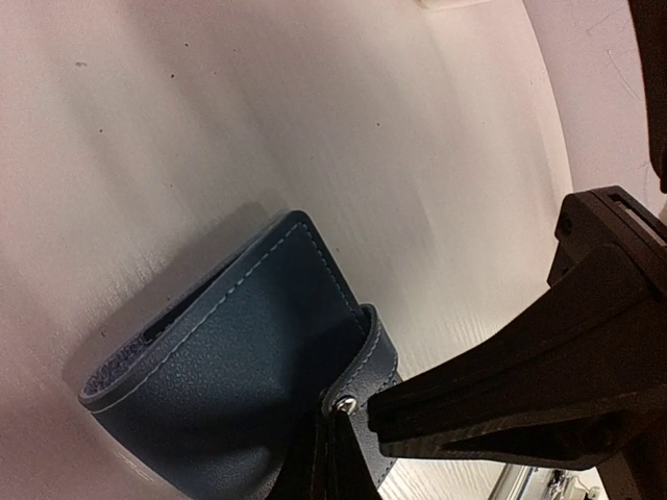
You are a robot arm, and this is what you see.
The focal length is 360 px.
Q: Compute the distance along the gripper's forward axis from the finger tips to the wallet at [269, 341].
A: 0.7 cm
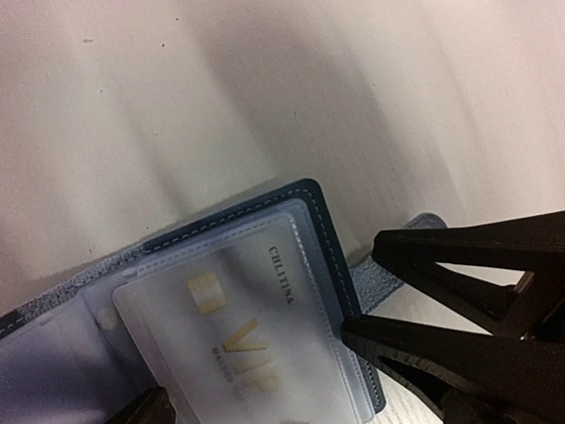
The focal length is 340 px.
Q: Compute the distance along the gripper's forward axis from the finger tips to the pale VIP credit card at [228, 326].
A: 1.7 cm
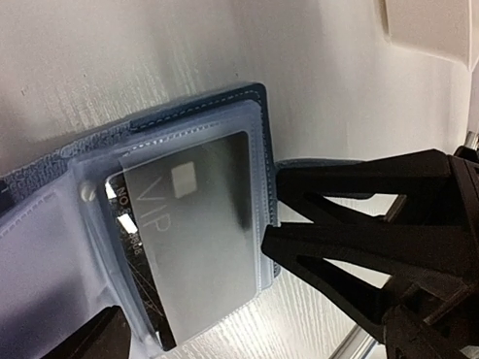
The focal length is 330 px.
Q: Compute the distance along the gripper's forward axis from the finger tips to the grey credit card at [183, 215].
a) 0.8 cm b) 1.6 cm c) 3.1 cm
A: c
